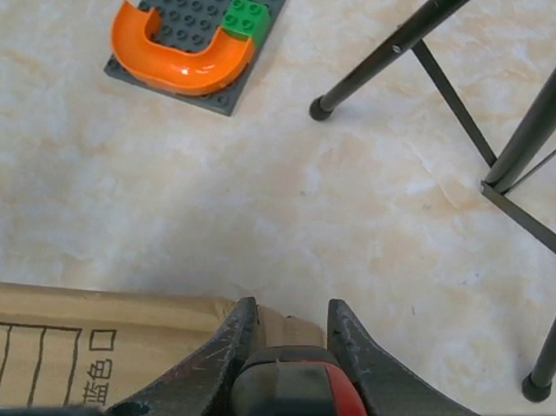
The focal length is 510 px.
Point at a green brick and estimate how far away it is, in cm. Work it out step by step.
Location: (246, 20)
Opposite edges: (226, 13), (268, 28)
Size in the image = √((268 - 226)² + (28 - 13)²) = 45 px
Physical size ≈ 3.8 cm
Distance from the camera = focal length × physical size / size in the image = 510 × 3.8 / 45 = 43.1 cm
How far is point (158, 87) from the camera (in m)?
0.445
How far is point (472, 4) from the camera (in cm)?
44.9
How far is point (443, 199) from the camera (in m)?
0.410
